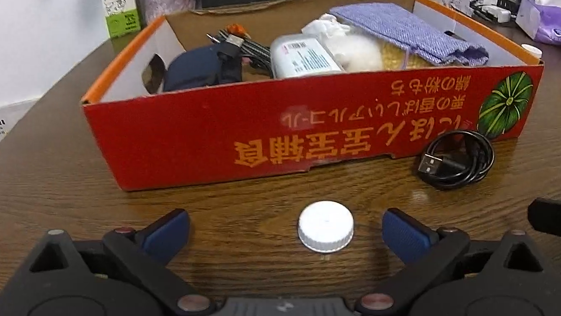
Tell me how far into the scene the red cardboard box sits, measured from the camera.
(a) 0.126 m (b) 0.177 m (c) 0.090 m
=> b
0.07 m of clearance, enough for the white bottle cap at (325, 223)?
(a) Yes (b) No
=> a
